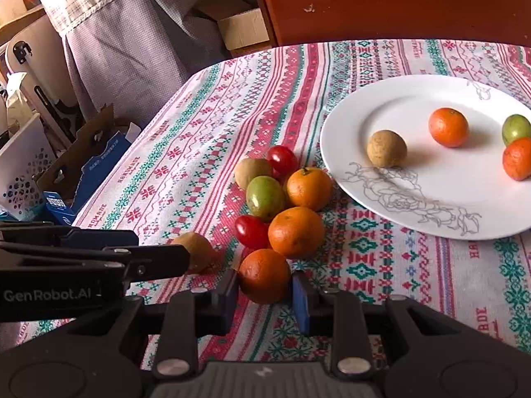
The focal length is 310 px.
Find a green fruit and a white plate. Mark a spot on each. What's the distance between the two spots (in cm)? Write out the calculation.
Green fruit: pixel (266, 196), depth ≈ 20.0 cm
White plate: pixel (458, 192), depth ≈ 17.4 cm
Offset in the image plane ≈ 12.7 cm
Depth offset = 20.0 − 17.4 = 2.6 cm
Total distance = √(offset in the image plane² + depth offset²) = √(12.7² + 2.6²) = 13.0 cm
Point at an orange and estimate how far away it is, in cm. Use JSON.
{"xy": [447, 125], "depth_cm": 19.2}
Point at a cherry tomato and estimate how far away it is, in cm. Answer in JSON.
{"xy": [250, 227], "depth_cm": 19.4}
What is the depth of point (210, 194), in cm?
25.1
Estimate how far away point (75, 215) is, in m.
0.47
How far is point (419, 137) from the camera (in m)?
0.22
